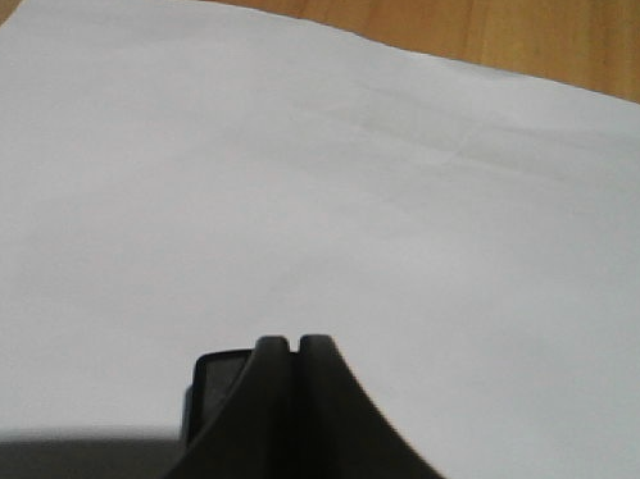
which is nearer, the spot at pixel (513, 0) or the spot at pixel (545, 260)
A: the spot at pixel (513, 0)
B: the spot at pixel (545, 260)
B
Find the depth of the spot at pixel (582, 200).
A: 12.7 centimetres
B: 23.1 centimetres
B
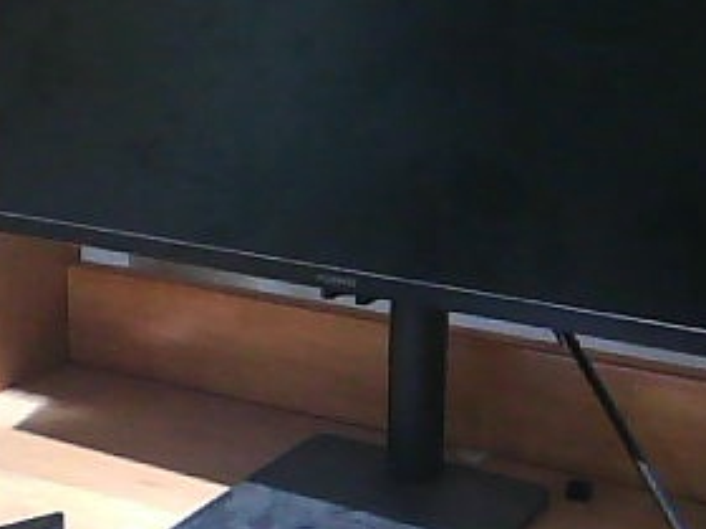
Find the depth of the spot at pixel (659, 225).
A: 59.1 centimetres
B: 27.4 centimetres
A
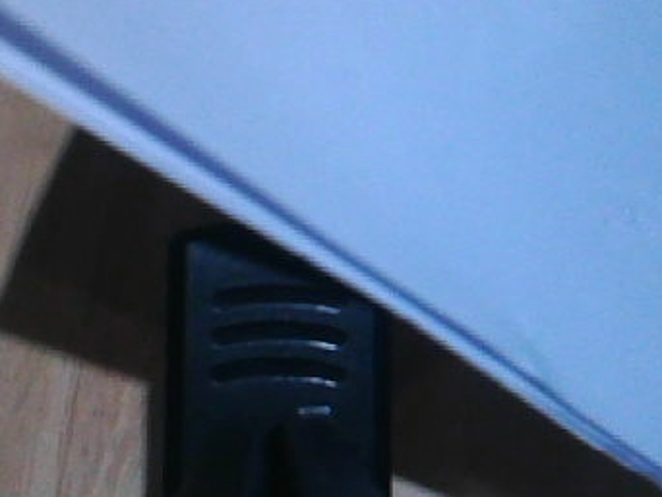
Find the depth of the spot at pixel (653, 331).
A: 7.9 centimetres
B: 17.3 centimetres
B
